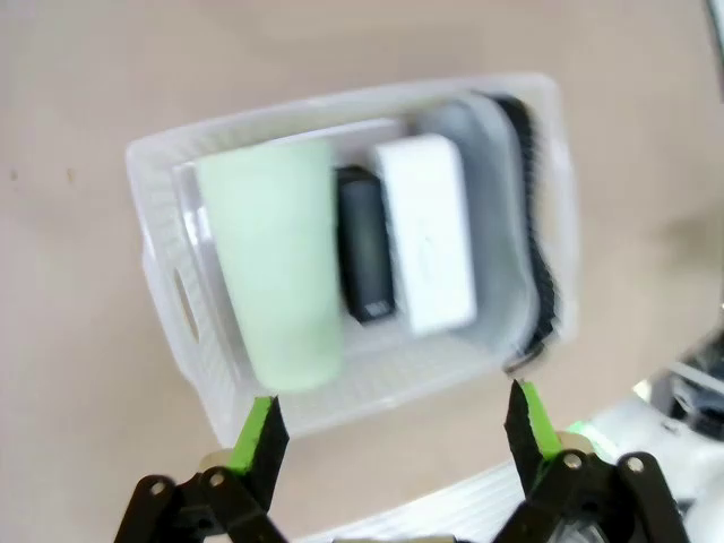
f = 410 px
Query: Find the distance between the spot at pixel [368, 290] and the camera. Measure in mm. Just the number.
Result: 289
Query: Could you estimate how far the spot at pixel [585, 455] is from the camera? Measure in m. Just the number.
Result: 0.09
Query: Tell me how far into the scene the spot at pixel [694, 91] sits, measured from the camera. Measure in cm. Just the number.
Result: 42
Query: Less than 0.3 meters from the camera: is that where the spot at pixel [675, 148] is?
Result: no
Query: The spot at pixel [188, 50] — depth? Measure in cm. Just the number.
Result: 27
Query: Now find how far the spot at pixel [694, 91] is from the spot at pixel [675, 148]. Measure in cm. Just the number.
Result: 12
